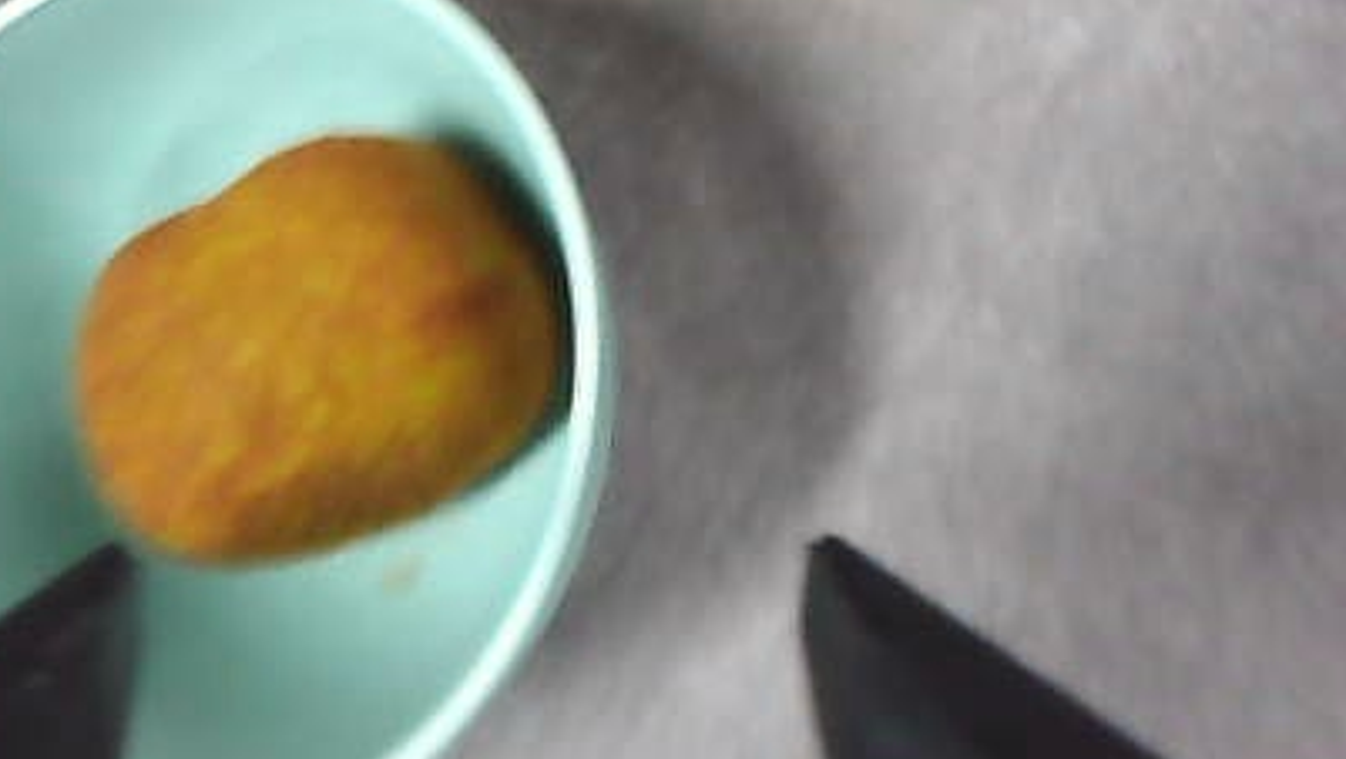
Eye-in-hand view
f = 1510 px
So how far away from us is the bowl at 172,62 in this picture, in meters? ~0.226m.
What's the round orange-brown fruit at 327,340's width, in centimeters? ~6.9cm.
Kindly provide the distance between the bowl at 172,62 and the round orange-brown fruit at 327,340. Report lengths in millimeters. ~55mm.
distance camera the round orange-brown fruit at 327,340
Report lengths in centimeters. ~19.9cm.
